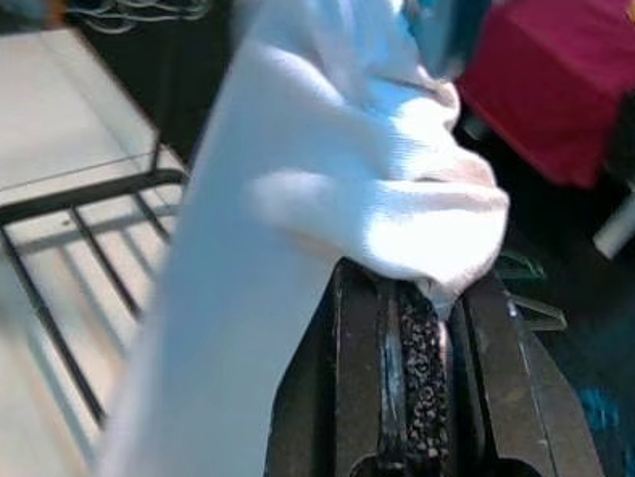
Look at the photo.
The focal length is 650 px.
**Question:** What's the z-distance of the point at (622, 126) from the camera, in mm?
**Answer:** 1174 mm

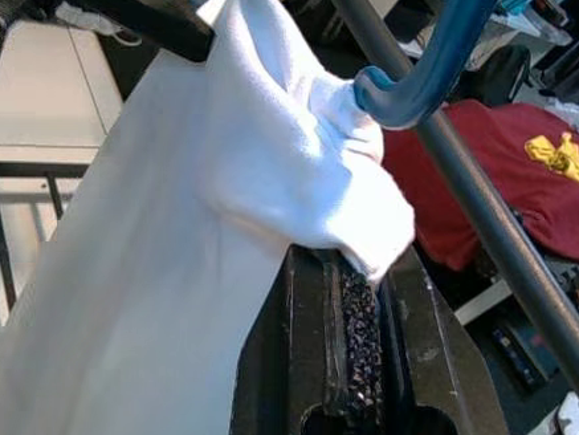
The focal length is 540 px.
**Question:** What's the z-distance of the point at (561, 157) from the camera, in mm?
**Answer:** 1425 mm

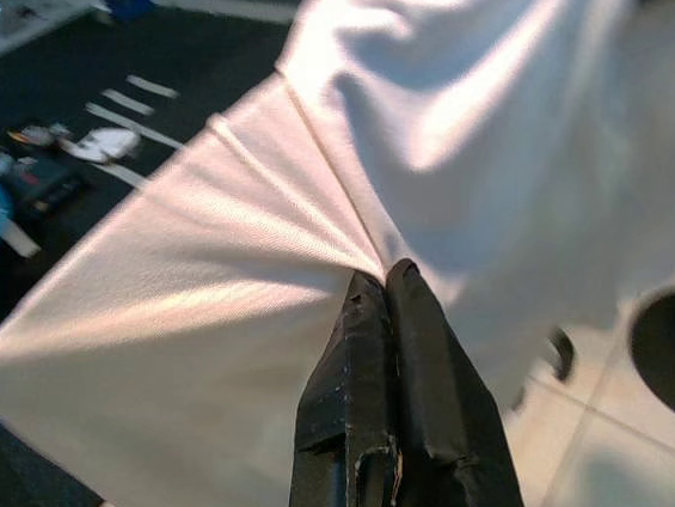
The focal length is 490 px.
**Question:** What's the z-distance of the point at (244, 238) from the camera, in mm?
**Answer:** 106 mm

